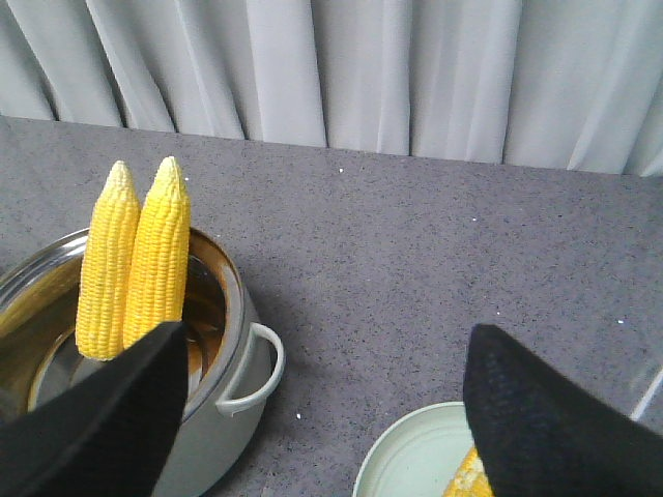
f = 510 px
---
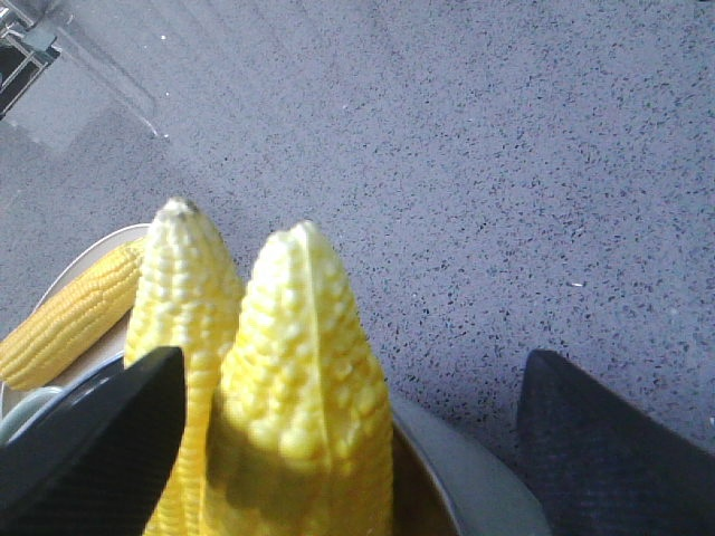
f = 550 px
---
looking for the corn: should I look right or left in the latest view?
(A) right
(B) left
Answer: (B) left
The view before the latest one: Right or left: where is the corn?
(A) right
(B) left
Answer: (B) left
